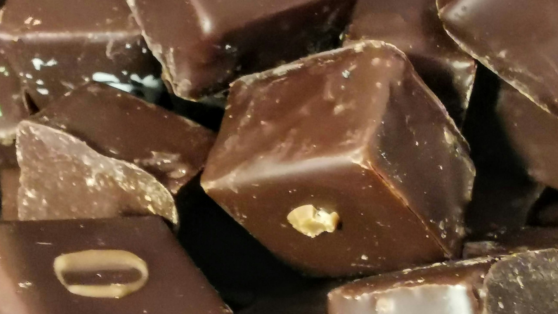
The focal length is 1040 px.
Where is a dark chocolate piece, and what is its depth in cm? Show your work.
Location: (343, 163)
Endpoints: (220, 127), (469, 199)
Span in the image = √((469 - 220)² + (199 - 127)²) = 259 px
Real span ≈ 3.0 cm
Distance = focal length × real span / span in the image = 1040 × 3.0 / 259 = 12.0 cm
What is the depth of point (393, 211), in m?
0.117
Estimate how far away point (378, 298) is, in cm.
11.2
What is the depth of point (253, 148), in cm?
12.2
